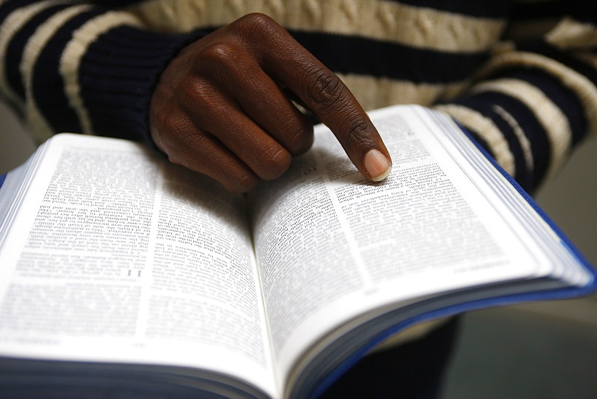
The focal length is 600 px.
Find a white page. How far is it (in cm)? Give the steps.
Location: (377, 235)
Endpoints: (260, 266), (504, 208)
Apparent span = √((504 − 260)² + (266 − 208)²) = 251 px
Physical span ≈ 12.5 cm
Distance from the camera = focal length × physical span / apparent span = 600 × 12.5 / 251 = 29.9 cm
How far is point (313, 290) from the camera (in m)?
0.29
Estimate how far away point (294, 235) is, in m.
0.32
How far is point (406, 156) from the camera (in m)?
0.34
